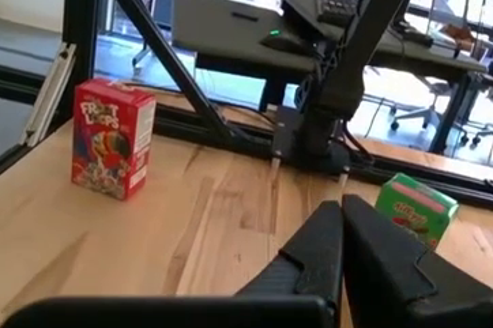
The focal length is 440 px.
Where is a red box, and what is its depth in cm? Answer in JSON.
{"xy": [115, 136], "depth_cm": 47.5}
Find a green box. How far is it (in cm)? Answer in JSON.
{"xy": [416, 207], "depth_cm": 43.3}
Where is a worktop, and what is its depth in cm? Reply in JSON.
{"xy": [131, 230], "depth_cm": 46.5}
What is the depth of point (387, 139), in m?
3.20
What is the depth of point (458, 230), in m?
0.65
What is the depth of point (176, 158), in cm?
62.1
